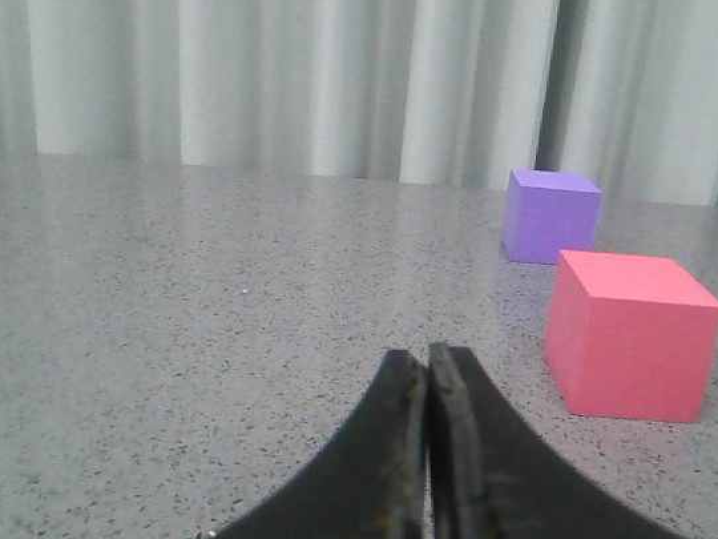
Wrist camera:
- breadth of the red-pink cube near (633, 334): 8 cm
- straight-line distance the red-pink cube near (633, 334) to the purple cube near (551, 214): 20 cm
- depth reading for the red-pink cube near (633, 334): 29 cm
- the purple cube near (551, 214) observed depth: 49 cm
